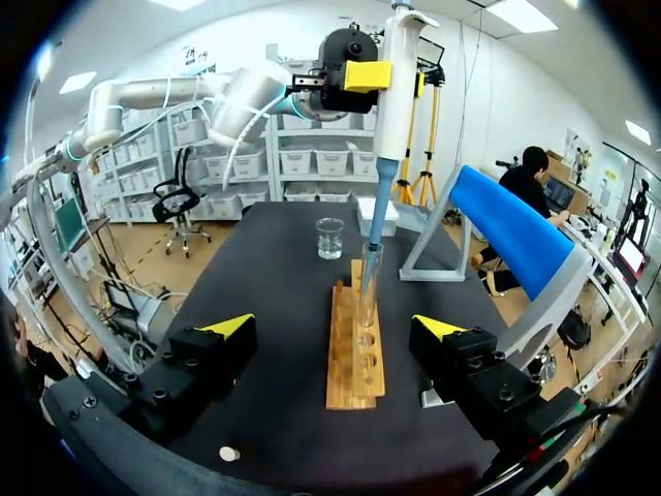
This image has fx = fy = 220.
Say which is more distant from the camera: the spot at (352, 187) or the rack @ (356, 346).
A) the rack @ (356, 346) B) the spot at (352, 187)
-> B
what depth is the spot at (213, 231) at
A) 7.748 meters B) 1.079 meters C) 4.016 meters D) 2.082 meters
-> D
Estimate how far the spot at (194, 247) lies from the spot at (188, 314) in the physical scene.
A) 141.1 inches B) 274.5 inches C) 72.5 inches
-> C
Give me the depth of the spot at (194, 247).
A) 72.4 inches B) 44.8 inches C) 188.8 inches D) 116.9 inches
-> A
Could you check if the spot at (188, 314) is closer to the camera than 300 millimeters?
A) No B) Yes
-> A
